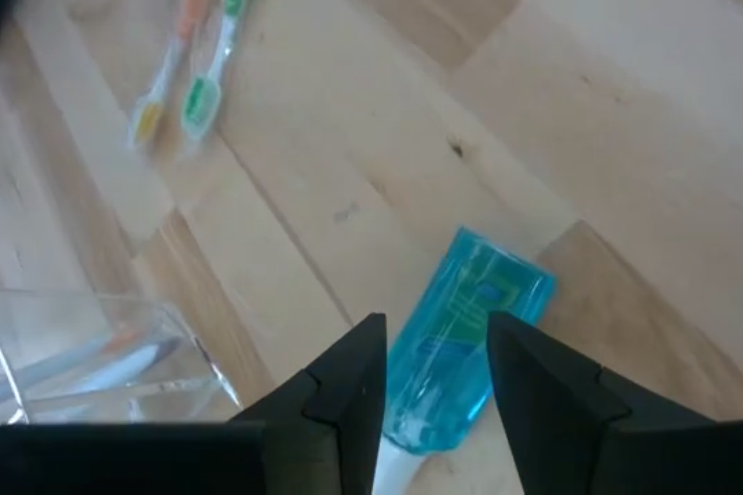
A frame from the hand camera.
<question>In order to align with the white cap at (399, 465), should the arm translate left or right? Tell me briefly.</question>
<answer>Left for the white cap at (399, 465).</answer>
<question>Tell me how much farther the gripper must advance to line up with the white cap at (399, 465). Tell me briefly.</question>
<answer>It's 16 mm.</answer>
